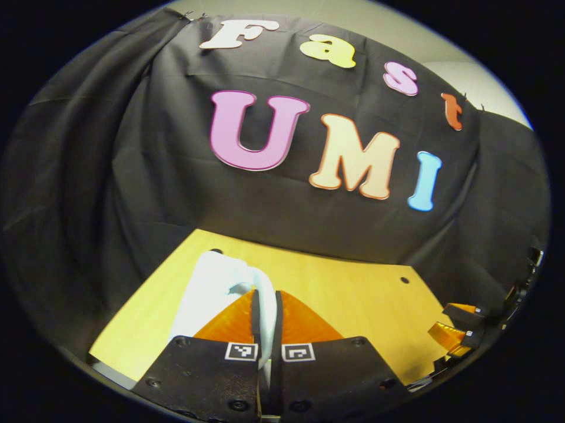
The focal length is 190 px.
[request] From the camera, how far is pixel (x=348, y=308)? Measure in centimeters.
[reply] Looks like 48.3 cm.
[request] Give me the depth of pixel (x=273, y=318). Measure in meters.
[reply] That's 0.093 m.
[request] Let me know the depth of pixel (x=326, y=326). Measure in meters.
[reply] Looks like 0.081 m.
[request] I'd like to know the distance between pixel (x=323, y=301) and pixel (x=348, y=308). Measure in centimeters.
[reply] Roughly 8.4 cm in a straight line.
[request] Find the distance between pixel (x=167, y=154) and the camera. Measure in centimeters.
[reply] Its depth is about 57.0 cm.
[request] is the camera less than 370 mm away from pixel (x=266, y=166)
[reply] no
